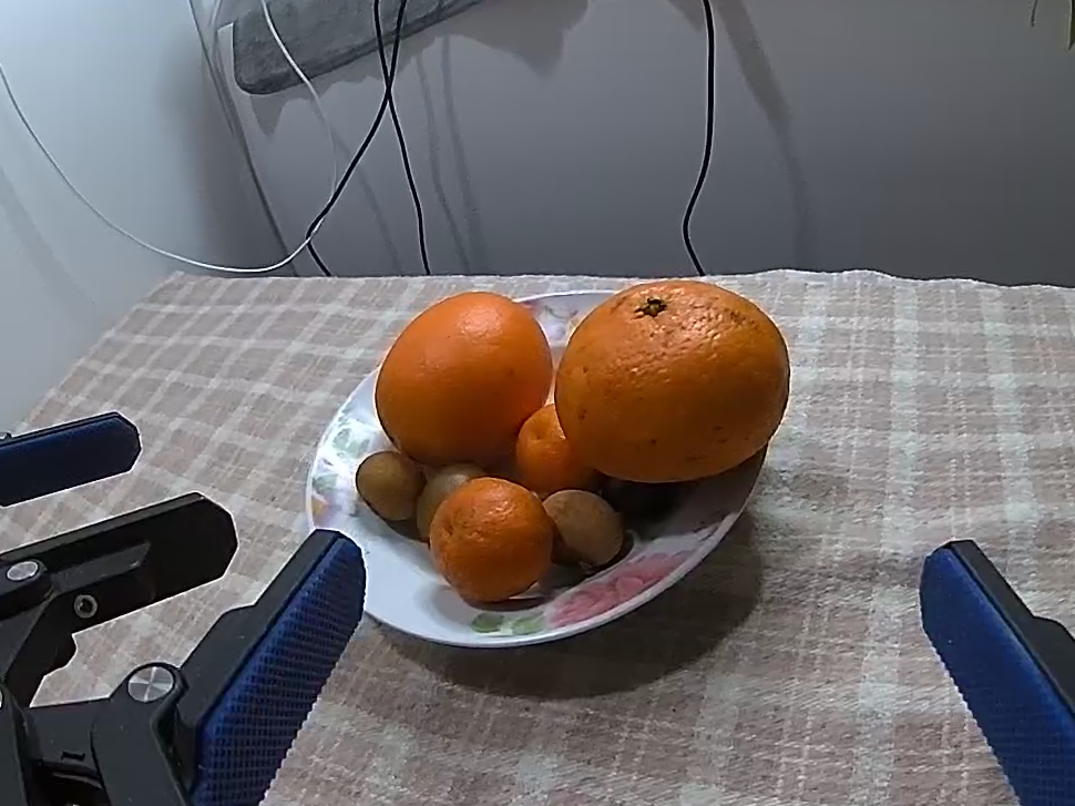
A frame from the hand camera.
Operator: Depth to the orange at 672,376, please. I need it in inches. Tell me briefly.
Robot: About 7.4in.
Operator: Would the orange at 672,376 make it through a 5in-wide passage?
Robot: yes
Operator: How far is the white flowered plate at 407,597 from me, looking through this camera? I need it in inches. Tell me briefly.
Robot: Close to 8.1in.
